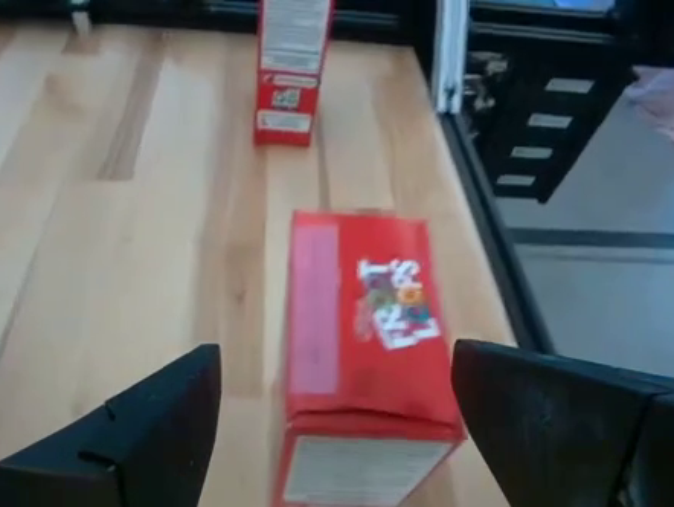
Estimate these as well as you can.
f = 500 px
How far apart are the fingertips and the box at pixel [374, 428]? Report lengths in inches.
0.7
